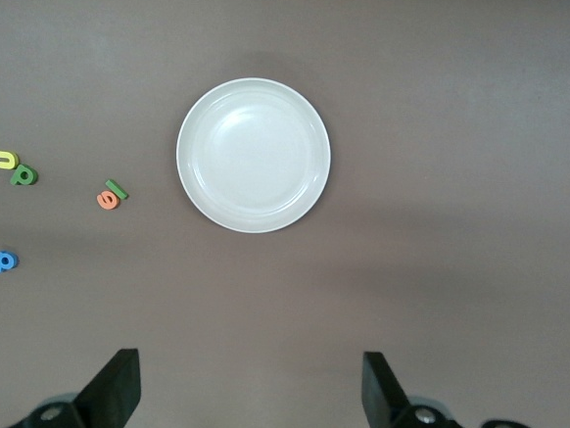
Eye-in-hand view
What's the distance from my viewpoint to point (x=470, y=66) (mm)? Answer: 493 mm
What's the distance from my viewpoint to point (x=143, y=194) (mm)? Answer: 522 mm
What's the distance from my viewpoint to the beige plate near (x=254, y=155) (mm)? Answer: 509 mm
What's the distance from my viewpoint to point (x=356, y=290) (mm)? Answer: 562 mm
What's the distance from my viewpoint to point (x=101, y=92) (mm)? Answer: 490 mm
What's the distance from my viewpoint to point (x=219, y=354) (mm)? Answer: 583 mm
